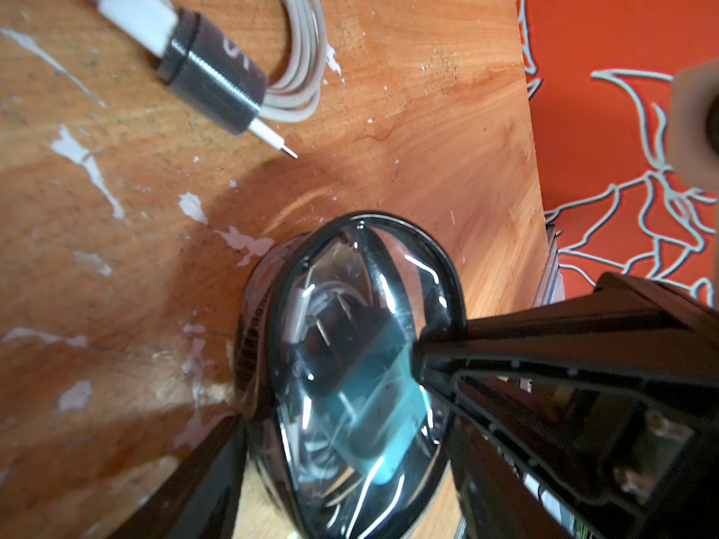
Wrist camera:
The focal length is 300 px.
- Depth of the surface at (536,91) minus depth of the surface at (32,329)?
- 41.2 centimetres
